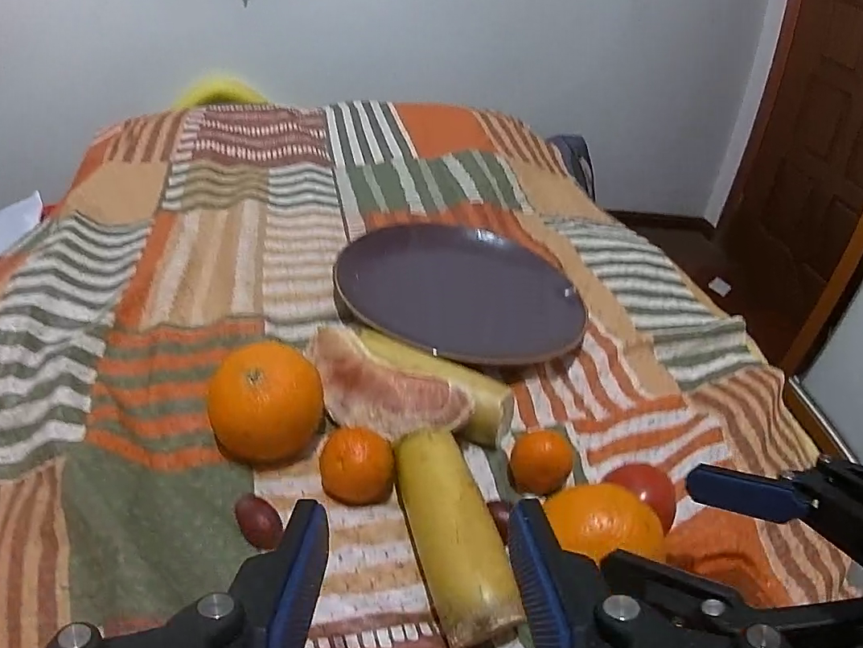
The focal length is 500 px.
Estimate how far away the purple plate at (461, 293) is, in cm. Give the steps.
Real size ≈ 19.3 cm
Edge pixels: (338, 256), (583, 329)
Apparent size = √((583 - 338)² + (329 - 256)²) = 256 px
Distance from the camera = focal length · real size / apparent size = 500 · 19.3 / 256 = 37.7 cm
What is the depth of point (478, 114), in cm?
65.4
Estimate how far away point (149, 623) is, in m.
0.155
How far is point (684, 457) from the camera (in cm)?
28.4
